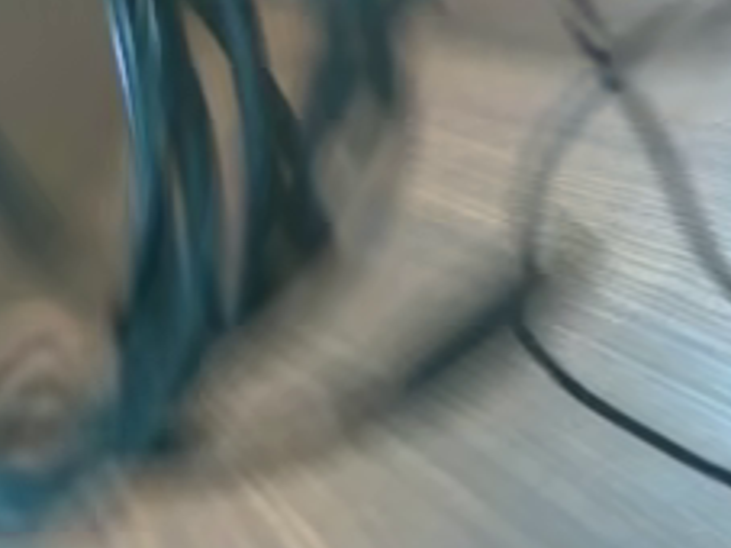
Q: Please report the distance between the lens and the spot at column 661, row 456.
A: approximately 11.9 in
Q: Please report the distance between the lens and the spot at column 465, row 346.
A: approximately 15.6 in
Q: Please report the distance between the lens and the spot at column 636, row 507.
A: approximately 11.8 in
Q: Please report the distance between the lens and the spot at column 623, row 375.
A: approximately 12.9 in
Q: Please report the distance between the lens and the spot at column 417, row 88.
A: approximately 20.3 in
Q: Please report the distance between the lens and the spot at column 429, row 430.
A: approximately 15.2 in
